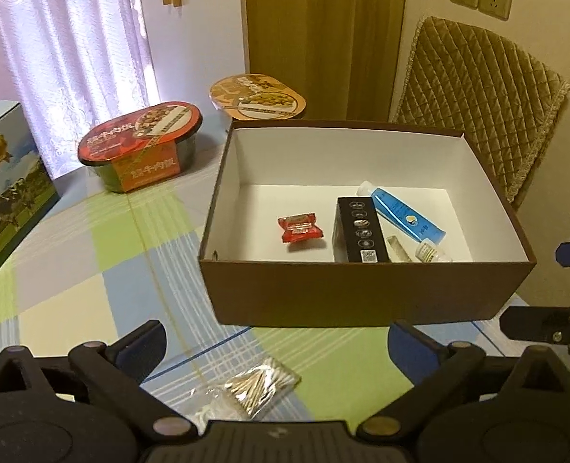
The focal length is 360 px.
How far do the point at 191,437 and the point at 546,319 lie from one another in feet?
0.54

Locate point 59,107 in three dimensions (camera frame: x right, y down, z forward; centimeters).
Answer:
(-87.5, -49.0, 113.3)

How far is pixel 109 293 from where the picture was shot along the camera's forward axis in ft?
1.38

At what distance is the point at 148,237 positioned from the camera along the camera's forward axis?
19.19 inches

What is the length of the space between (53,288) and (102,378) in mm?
449

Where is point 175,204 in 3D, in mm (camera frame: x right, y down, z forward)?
(-168, -42, 532)

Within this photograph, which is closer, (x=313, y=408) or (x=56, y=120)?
(x=313, y=408)

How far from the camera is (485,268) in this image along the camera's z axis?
30.5 cm

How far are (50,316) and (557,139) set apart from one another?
104.1 centimetres

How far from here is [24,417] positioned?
0.05m

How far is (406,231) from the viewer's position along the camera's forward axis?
1.575 feet

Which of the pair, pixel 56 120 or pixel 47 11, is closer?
pixel 47 11

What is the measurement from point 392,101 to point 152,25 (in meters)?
0.89

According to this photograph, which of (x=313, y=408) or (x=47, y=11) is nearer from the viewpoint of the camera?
(x=313, y=408)

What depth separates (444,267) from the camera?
0.30 meters

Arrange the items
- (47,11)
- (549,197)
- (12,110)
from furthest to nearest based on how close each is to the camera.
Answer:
1. (47,11)
2. (549,197)
3. (12,110)

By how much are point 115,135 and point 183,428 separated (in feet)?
1.80

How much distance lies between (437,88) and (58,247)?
90.5cm

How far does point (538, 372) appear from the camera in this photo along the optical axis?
0.07 m

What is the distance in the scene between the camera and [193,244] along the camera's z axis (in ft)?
1.57

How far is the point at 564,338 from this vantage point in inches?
4.93

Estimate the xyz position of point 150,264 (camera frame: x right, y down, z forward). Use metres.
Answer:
(-0.180, 0.044, 0.454)

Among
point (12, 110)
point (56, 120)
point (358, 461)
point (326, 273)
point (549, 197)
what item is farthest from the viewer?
point (56, 120)
